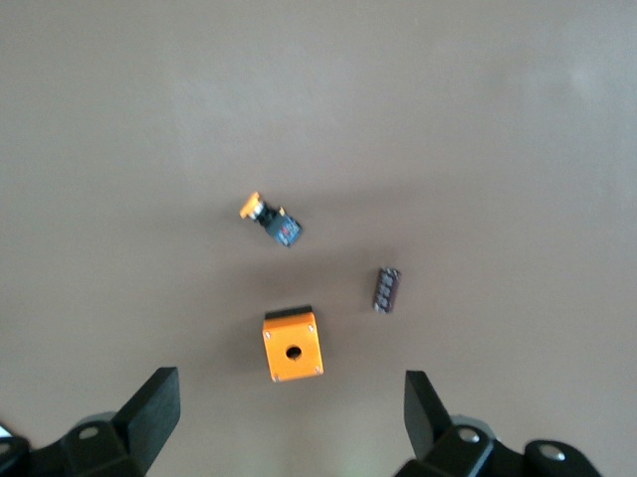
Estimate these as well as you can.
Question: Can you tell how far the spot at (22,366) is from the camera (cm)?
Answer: about 55.1 cm

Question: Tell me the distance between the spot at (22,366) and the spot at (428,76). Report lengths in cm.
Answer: about 70.0 cm

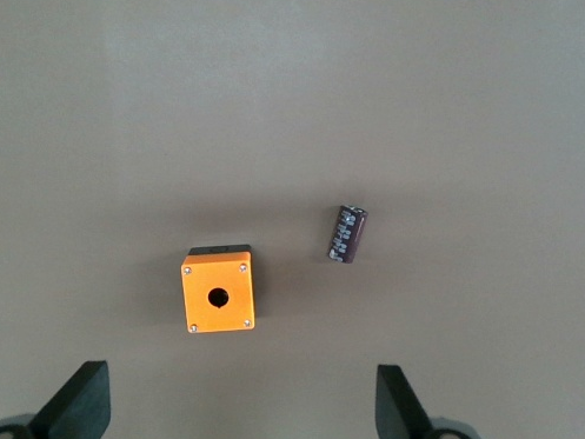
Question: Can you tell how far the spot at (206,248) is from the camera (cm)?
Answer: about 51.5 cm

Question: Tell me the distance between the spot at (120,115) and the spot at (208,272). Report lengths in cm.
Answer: about 19.5 cm

